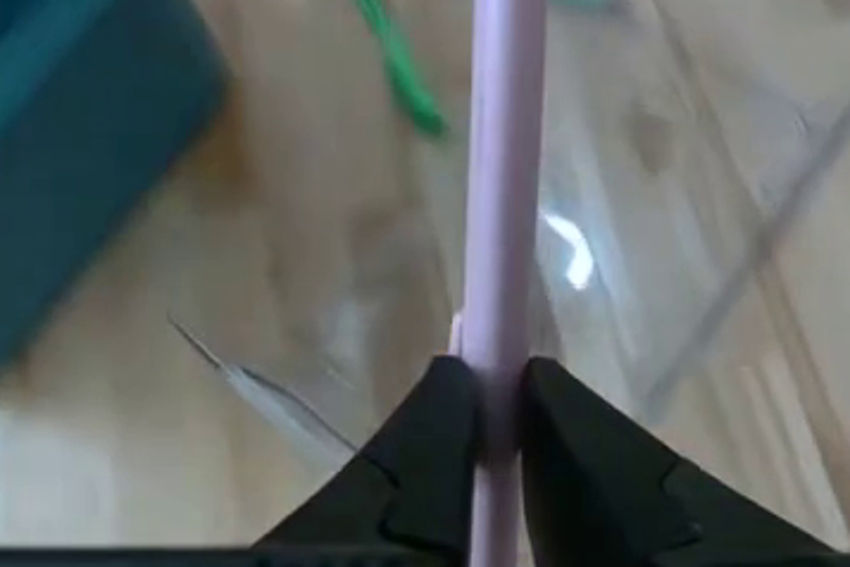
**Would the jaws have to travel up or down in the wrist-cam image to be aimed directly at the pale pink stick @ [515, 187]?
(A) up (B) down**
A

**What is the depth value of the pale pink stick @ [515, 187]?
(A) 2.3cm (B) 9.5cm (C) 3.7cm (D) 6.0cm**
B

